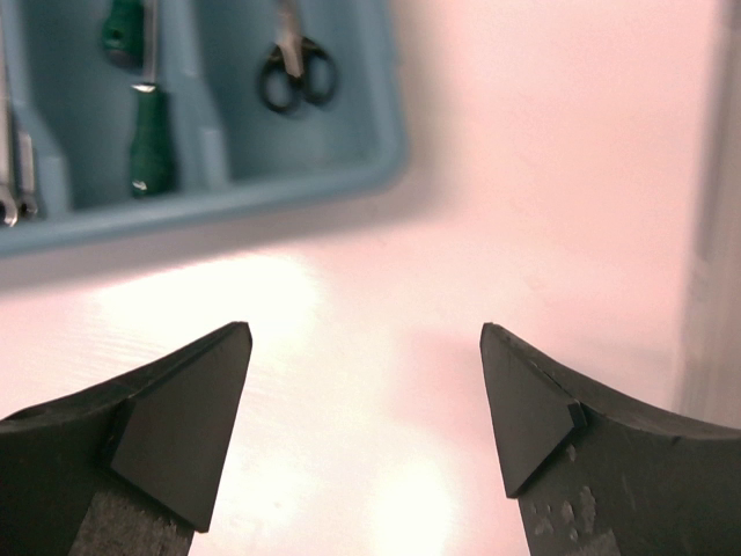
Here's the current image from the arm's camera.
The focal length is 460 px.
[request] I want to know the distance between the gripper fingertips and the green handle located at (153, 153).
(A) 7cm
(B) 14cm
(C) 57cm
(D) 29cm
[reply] (D) 29cm
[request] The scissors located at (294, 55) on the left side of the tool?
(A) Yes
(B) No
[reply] (A) Yes
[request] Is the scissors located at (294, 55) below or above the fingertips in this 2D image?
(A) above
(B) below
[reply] (A) above
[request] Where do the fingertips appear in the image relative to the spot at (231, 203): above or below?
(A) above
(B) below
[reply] (B) below
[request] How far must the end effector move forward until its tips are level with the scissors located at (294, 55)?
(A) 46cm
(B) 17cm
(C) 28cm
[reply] (C) 28cm
